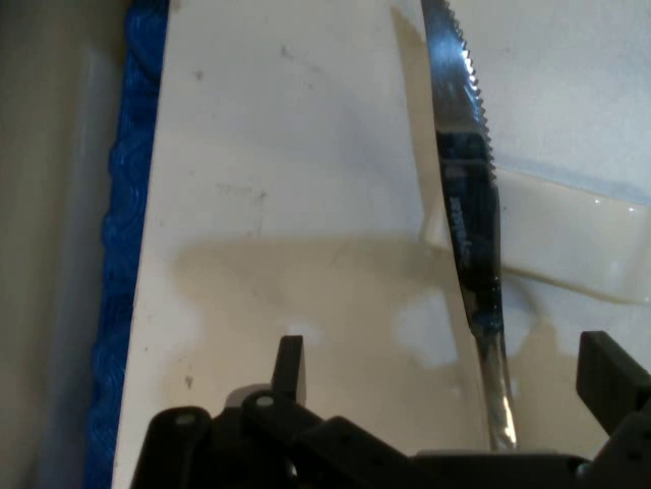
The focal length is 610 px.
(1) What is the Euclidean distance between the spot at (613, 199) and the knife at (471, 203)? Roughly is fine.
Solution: Roughly 5 centimeters in a straight line.
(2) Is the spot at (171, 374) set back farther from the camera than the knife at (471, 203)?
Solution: Yes
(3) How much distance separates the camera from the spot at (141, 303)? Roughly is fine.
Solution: It's about 24 centimeters away.
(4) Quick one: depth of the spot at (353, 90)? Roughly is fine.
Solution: 22 centimeters, roughly.
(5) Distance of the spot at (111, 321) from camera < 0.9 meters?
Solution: Yes
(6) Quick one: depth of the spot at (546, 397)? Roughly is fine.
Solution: The spot at (546, 397) sits about 22 centimeters away.
